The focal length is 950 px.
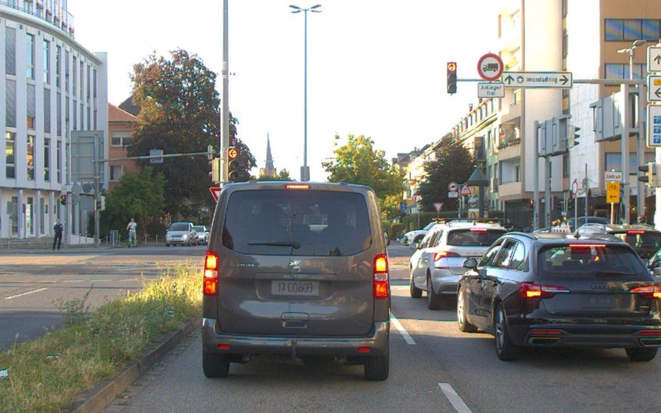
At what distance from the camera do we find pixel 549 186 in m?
70.9

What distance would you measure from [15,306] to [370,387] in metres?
10.8

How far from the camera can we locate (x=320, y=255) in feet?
29.2

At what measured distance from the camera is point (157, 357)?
404 inches

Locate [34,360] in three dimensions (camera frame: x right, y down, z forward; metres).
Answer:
(-2.81, 1.39, 9.01)

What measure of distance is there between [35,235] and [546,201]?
132 ft

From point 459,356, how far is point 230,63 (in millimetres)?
15578

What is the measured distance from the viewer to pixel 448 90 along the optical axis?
25982 mm

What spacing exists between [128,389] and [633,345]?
5348 millimetres

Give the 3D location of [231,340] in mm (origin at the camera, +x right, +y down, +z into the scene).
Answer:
(-919, 1186, 8803)

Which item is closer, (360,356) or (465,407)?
(465,407)

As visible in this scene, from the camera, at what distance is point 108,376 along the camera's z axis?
8.44m

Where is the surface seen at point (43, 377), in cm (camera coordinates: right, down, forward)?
(-244, 138, 805)

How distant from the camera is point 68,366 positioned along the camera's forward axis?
341 inches

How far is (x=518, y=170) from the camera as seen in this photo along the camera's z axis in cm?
7646

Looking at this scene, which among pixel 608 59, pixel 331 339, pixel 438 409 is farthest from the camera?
pixel 608 59

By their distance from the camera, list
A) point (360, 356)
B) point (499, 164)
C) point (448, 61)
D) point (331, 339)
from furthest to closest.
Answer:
1. point (499, 164)
2. point (448, 61)
3. point (360, 356)
4. point (331, 339)

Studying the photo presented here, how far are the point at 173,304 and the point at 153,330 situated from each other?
2.58 meters

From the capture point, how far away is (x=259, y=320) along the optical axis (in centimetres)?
888

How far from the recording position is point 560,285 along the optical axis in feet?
33.3

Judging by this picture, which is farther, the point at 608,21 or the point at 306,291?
the point at 608,21

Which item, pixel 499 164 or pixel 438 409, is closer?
pixel 438 409

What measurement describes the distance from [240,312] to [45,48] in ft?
226
